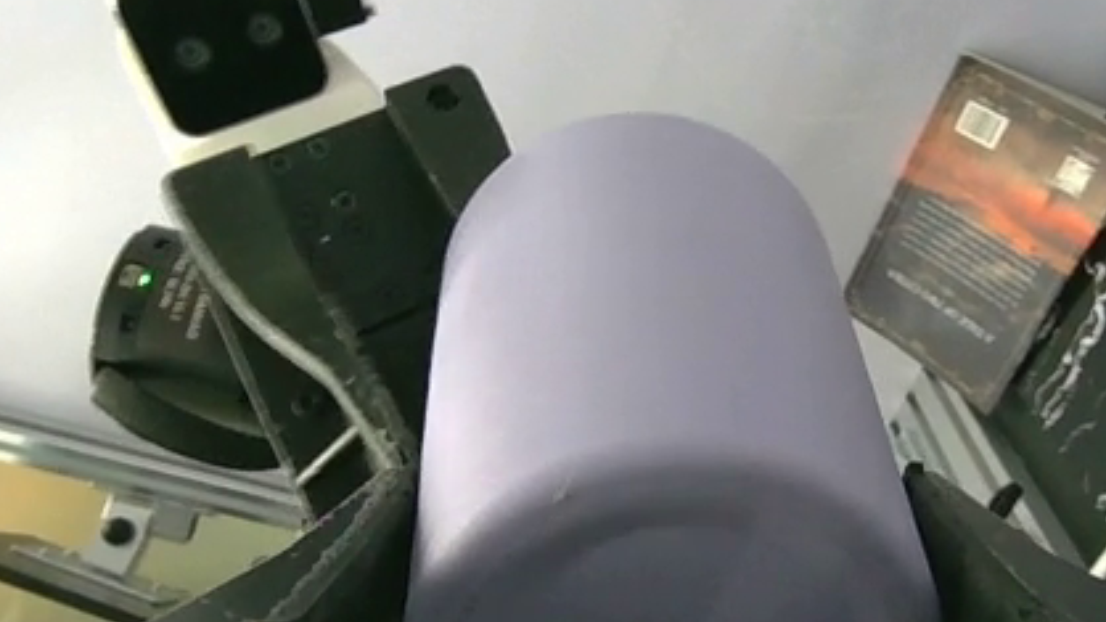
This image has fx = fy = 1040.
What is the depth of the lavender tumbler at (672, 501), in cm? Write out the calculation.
True span ≈ 5.4 cm
Edge pixels: (420, 476), (910, 526)
Span in the image = √((910 - 420)² + (526 - 476)²) = 493 px
Distance from the camera = focal length × true span / span in the image = 1040 × 5.4 / 493 = 11.4 cm
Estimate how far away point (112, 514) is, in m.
0.821
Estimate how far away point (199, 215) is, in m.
0.226
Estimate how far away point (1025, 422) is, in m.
0.694
